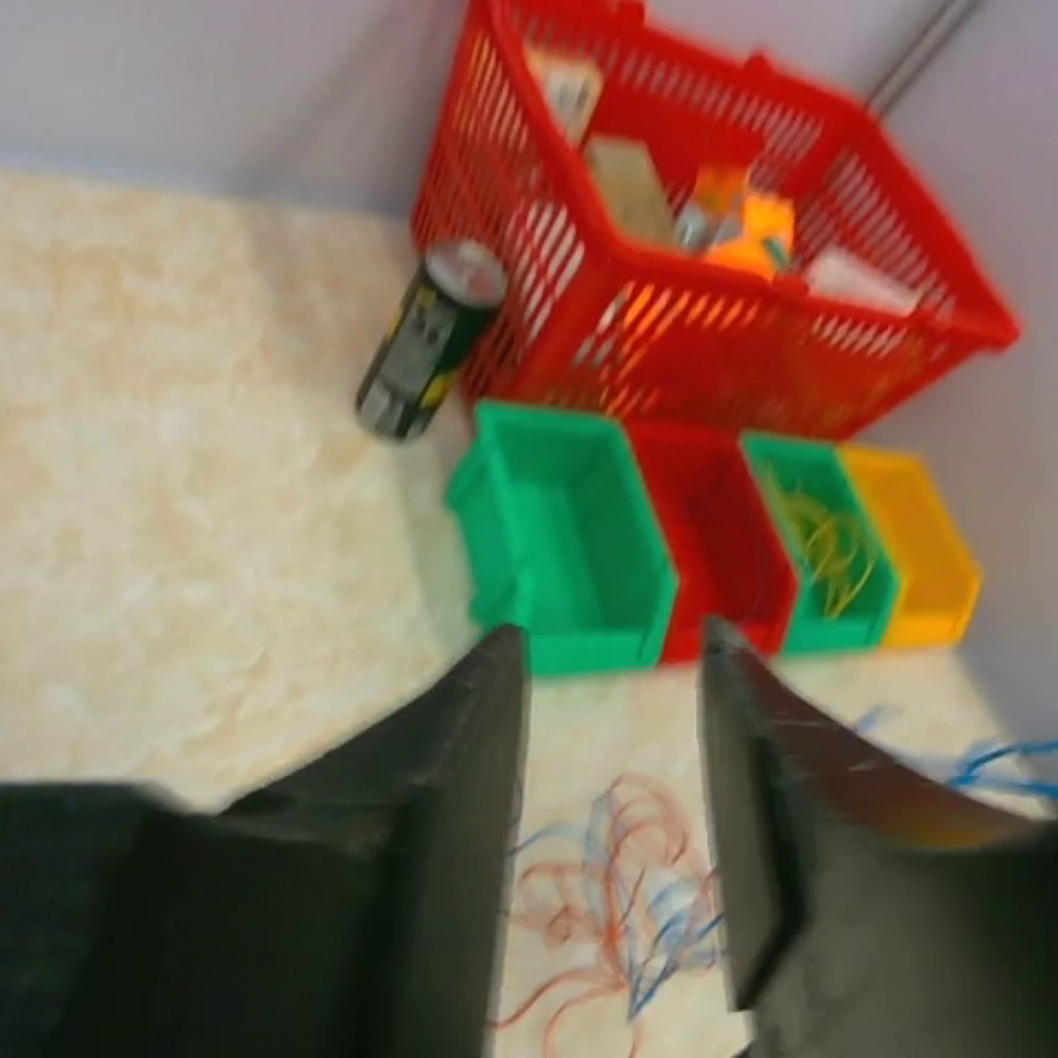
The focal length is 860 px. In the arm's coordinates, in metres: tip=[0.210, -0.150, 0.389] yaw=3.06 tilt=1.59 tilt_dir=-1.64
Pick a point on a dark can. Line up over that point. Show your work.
Dark can: pixel (452, 298)
Where the gripper would land: (227, 1033)
Error right in the image ≈ 0.000 m
Error up in the image ≈ 0.372 m
Image right, in the arm's axes = (cos(yaw), sin(yaw)) = (cos(3.06), sin(3.06)) = (-0.997, 0.082)
Image up, in the arm's axes = (-sin(yaw), cos(yaw)) = (-0.082, -0.997)
Move = error right · image right + error up · image up = 0.000 · (-0.997, 0.082) + 0.372 · (-0.082, -0.997) = (-0.031, -0.371) m
Target = tip + move = (0.210, -0.150) + (-0.031, -0.371) = (0.179, -0.521) m
Distance to move = √((-0.031)² + (-0.371)²) = 0.372 m
Lined up already (within 0.02 m)? 0.372 ≥ 0.02, so no
